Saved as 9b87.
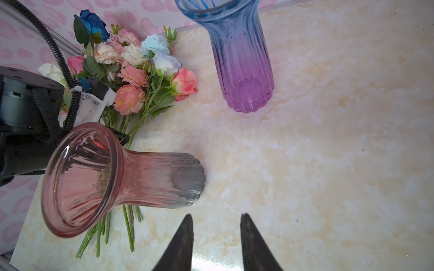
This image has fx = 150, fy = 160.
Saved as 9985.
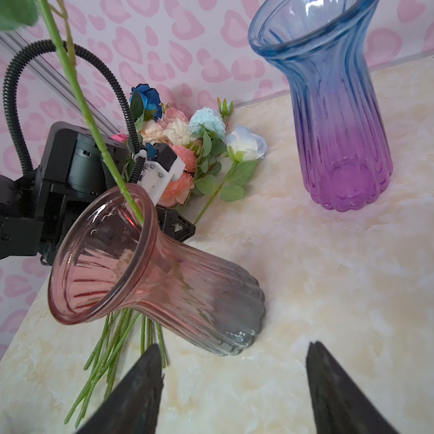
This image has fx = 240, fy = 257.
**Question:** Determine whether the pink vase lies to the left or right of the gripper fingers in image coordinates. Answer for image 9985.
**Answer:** left

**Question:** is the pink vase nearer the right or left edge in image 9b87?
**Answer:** left

